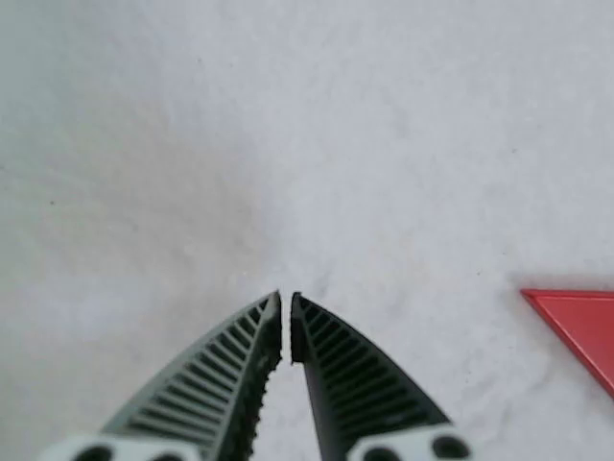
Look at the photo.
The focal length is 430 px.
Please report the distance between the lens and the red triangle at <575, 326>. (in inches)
5.8

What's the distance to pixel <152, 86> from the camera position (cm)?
14.0

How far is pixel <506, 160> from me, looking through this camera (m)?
0.144

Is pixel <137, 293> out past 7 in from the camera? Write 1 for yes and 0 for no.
0

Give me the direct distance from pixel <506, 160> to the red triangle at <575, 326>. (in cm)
6.1

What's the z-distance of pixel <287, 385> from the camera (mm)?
149

